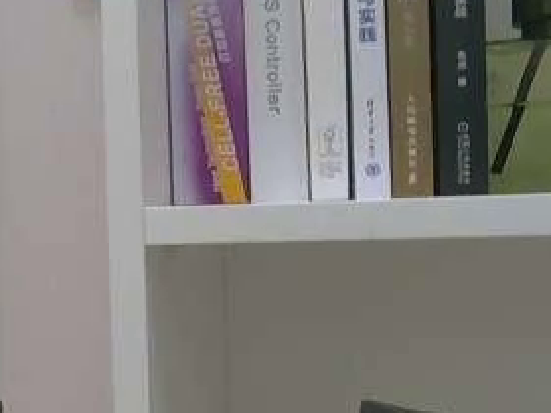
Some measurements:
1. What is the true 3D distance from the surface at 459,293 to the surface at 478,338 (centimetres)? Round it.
Around 3 cm, point to point.
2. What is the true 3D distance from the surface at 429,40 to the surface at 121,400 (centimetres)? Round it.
Around 23 cm, point to point.
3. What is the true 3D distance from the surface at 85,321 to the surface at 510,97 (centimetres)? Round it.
Around 36 cm, point to point.
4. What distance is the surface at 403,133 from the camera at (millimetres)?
I'd estimate 403 mm.
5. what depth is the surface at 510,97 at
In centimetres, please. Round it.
Estimated at 46 cm.
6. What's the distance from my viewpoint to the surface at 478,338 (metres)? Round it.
The surface at 478,338 sits about 0.58 m away.
